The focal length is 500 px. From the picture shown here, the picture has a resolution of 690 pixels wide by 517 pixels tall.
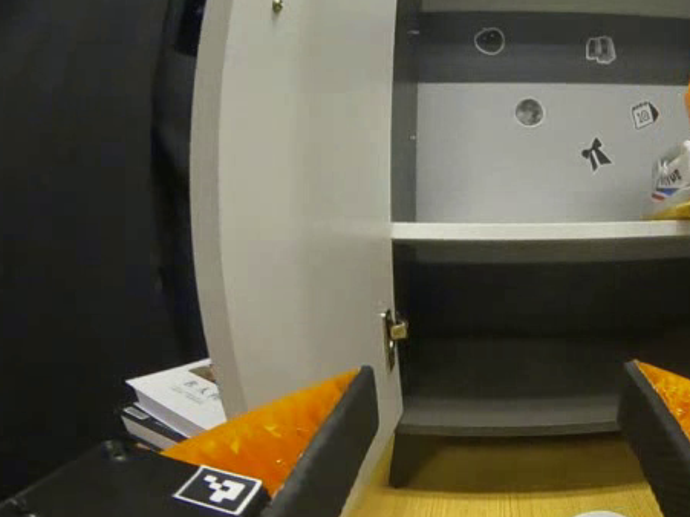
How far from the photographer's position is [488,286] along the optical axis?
676 mm

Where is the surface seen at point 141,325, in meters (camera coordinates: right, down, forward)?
(-0.416, 0.165, 0.918)

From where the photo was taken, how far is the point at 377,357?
0.401m

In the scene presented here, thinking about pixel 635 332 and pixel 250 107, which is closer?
pixel 250 107

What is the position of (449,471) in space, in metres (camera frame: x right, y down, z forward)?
(0.101, 0.303, 0.546)

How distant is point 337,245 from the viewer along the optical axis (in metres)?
0.317

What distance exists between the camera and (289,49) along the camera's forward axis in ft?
0.740

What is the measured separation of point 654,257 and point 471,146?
12.74 inches

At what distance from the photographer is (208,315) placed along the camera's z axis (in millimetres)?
199

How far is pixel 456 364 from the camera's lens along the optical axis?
0.599 metres

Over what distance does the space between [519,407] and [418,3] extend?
0.587 metres

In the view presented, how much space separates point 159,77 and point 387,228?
2.339ft

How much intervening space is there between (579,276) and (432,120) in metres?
0.329

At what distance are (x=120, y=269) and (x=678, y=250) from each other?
95.0cm

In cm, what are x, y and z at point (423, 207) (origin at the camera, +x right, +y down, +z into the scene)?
(11.2, -8.4, 69.5)

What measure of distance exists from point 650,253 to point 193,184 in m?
0.632

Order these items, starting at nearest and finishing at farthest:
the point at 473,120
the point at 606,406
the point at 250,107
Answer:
1. the point at 250,107
2. the point at 606,406
3. the point at 473,120

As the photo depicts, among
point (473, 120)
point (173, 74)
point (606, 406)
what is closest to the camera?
point (606, 406)

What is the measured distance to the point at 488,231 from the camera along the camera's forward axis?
396 mm

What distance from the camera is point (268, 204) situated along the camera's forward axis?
0.228m

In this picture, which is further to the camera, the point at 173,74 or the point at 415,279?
the point at 173,74

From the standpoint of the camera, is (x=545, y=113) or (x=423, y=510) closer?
(x=423, y=510)

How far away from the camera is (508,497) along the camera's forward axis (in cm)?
47.5
